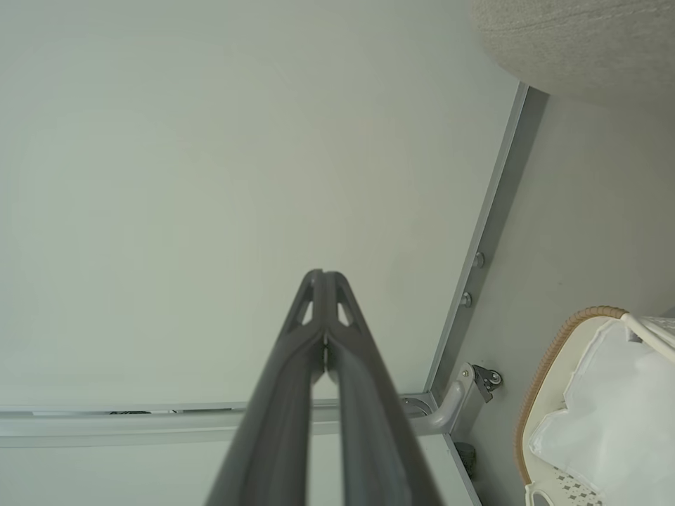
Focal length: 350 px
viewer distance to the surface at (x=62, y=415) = 0.790 meters
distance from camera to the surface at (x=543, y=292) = 0.650 meters
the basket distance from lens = 0.448 meters
